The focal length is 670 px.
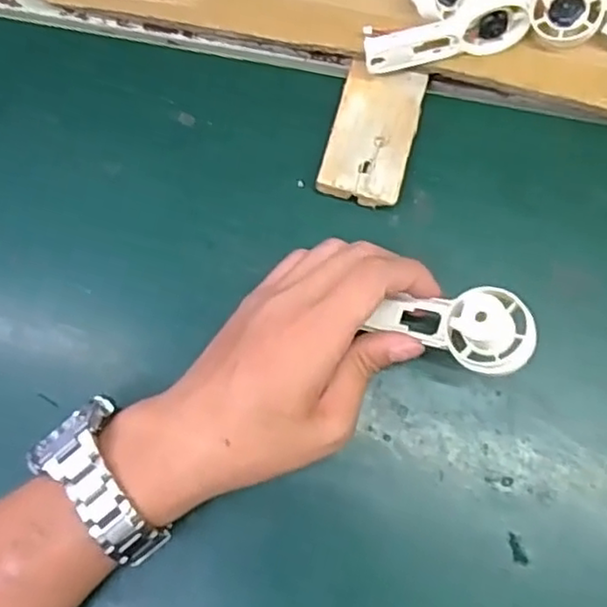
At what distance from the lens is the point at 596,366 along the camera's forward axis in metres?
0.38

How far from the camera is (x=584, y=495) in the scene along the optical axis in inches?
14.42

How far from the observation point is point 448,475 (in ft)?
1.21

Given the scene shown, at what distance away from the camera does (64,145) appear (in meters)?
0.40

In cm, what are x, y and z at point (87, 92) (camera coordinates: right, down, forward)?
(-14.1, -13.9, 41.6)

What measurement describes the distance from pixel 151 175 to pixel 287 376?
0.17m

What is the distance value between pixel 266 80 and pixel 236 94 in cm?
2.1

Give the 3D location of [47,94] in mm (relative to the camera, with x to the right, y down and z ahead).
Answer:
(-167, -137, 414)

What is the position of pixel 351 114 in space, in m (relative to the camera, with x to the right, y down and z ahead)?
(0.028, -0.116, 0.397)

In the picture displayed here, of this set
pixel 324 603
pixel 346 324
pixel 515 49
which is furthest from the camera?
pixel 515 49

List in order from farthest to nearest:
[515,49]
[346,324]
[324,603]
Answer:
1. [515,49]
2. [324,603]
3. [346,324]

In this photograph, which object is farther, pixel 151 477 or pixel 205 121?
pixel 205 121

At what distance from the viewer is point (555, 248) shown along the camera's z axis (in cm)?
39.2

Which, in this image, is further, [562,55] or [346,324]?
[562,55]

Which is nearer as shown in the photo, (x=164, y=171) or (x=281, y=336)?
(x=281, y=336)

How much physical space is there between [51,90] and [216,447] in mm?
259

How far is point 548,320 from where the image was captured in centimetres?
38.4

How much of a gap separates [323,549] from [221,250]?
169 mm

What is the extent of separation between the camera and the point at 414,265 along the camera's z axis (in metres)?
0.33

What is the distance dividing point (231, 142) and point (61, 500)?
0.727 feet

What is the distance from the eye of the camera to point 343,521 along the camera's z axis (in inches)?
14.44

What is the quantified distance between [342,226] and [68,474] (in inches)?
7.72

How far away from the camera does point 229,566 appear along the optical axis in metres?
0.36
